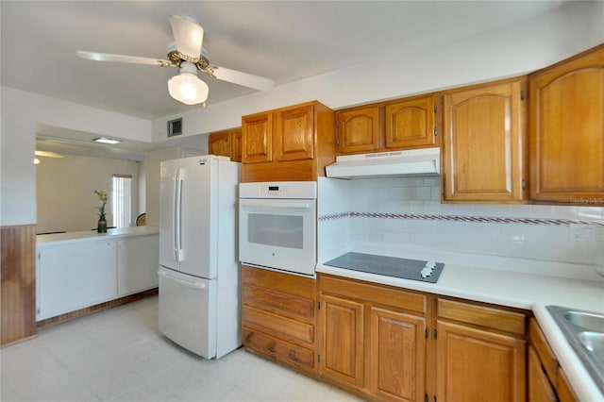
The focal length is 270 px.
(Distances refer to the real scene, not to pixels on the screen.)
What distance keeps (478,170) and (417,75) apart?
774 mm

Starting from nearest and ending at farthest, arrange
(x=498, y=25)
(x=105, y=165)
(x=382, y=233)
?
1. (x=498, y=25)
2. (x=382, y=233)
3. (x=105, y=165)

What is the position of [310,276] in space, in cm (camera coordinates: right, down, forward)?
(6, 56, 202)

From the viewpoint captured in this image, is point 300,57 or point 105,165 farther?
point 105,165

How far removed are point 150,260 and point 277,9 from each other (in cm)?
350

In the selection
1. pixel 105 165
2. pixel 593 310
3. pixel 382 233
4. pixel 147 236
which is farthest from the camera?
pixel 105 165

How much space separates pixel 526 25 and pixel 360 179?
1.44 meters

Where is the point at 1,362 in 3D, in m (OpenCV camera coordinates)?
(-2.51, 1.35, 2.24)

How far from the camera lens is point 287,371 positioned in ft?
7.09

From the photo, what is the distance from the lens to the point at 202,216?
7.47 feet

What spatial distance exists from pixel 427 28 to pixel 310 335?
88.0 inches

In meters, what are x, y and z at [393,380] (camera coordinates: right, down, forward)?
(0.58, 1.14, 1.71)

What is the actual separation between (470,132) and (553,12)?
729 mm

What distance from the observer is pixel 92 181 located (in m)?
6.18

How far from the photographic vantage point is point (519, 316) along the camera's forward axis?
1354 millimetres

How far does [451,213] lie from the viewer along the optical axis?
2.06 metres

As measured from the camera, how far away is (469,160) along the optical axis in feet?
5.73

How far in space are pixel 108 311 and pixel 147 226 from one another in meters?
1.36

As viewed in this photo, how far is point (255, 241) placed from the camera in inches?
89.9

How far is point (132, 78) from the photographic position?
7.66 feet

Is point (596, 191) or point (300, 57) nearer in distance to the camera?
point (596, 191)

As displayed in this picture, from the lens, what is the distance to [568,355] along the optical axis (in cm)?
91

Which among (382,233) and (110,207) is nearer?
(382,233)
